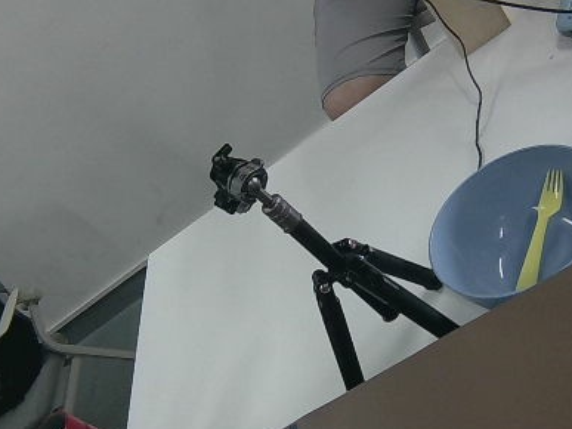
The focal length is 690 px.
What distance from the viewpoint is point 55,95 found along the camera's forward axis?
8.126 feet

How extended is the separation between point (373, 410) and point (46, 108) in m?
2.150

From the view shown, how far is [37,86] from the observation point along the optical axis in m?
2.452

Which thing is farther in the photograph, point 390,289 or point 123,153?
point 123,153

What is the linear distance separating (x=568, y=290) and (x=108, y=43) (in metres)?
2.094

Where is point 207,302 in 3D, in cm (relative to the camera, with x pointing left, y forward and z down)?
(13.0, 115.4, 14.7)

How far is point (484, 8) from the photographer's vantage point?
1065 millimetres

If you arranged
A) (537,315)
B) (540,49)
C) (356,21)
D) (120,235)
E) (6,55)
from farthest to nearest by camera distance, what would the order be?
(120,235) > (6,55) > (356,21) > (540,49) > (537,315)

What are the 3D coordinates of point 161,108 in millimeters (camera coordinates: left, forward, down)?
(446, 2550, -380)

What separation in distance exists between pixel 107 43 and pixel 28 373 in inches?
43.40

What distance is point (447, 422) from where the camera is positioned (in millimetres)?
577

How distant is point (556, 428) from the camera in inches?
20.08

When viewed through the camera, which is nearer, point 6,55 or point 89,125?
point 6,55

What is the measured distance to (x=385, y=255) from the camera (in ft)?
2.405

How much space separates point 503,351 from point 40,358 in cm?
183.1

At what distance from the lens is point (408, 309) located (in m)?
0.668

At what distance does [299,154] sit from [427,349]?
26.87 inches

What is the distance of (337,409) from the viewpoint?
0.670 metres

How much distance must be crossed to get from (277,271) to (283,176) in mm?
241

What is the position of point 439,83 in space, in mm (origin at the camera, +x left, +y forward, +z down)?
(-251, 1118, -213)

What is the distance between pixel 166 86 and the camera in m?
2.504

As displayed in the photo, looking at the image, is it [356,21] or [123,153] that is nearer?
[356,21]

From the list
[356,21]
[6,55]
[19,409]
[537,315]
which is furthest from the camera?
[6,55]
